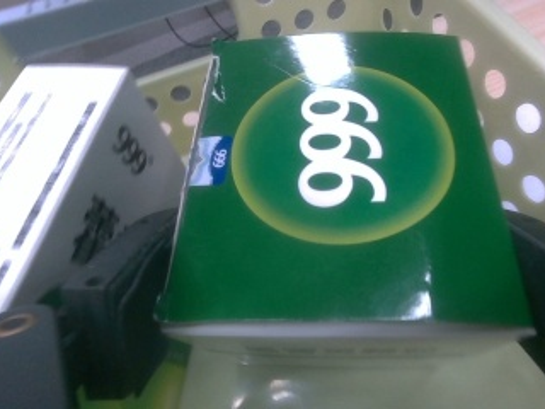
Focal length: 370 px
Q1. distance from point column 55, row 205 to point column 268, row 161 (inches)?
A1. 1.7 inches

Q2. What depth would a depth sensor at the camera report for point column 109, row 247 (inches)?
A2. 3.0 inches

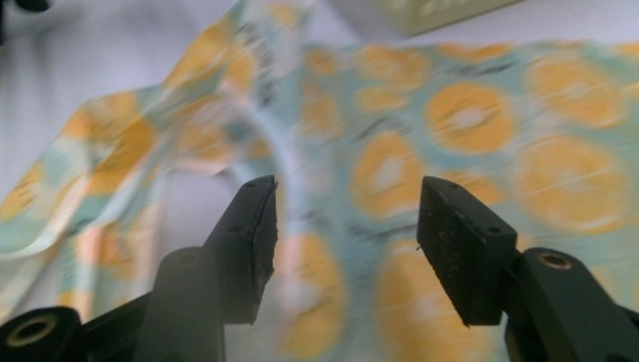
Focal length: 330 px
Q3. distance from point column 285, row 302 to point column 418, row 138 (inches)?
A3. 4.5 inches

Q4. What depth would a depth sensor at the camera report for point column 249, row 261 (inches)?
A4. 2.8 inches

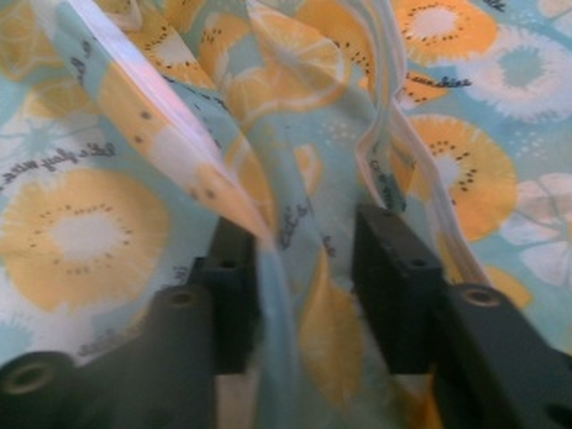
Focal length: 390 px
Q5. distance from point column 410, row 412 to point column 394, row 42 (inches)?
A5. 4.6 inches

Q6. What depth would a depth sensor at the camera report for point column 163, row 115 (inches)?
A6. 3.8 inches

